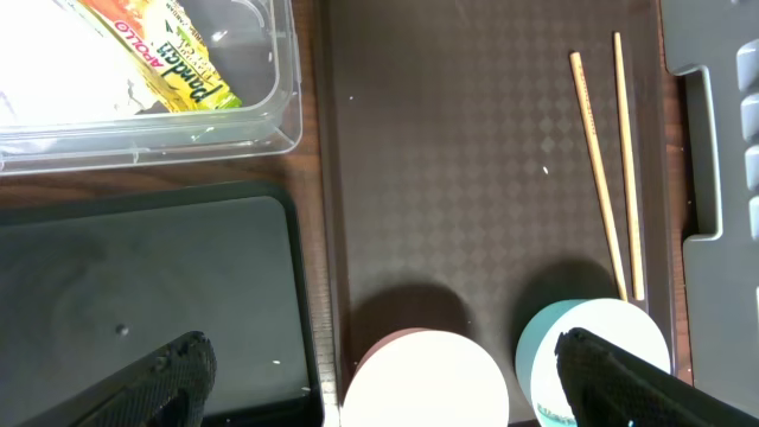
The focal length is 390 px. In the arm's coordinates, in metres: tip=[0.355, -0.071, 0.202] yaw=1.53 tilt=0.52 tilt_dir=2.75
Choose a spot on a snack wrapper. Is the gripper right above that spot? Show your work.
Snack wrapper: at (148, 24)
Going straight down, the gripper lands at: (328, 265)
Error right in the image ~ -0.118 m
Error up in the image ~ 0.156 m
Image right, in the arm's axes = (cos(yaw), sin(yaw)) = (cos(1.53), sin(1.53)) = (0.041, 0.999)
Image up, in the arm's axes = (-sin(yaw), cos(yaw)) = (-0.999, 0.041)
Move = error right * image right + error up * image up = -0.118 * (0.041, 0.999) + 0.156 * (-0.999, 0.041) = (-0.161, -0.111) m
Goal = tip + move = (0.355, -0.071) + (-0.161, -0.111) = (0.194, -0.182) m
Distance to move = sqrt((-0.161)**2 + (-0.111)**2) = 0.196 m
Lined up (within 0.02 m)? 0.196 >= 0.02, so no
